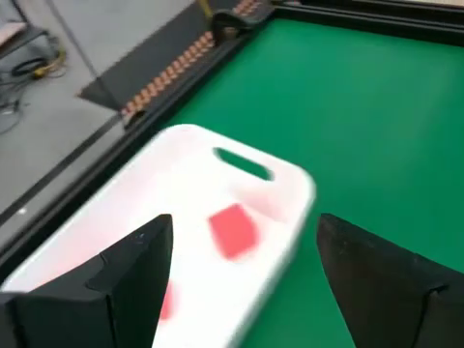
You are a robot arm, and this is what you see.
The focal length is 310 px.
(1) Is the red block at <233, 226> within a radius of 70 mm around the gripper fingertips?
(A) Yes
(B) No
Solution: B
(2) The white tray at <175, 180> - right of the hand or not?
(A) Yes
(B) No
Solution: B
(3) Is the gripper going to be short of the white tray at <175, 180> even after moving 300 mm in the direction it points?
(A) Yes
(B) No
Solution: B
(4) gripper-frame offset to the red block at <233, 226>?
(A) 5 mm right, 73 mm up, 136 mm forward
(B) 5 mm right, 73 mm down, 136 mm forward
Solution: B
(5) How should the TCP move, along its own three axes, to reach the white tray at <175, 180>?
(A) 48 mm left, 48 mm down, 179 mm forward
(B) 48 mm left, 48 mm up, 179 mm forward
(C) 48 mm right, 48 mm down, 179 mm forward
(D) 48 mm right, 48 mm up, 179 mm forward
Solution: A
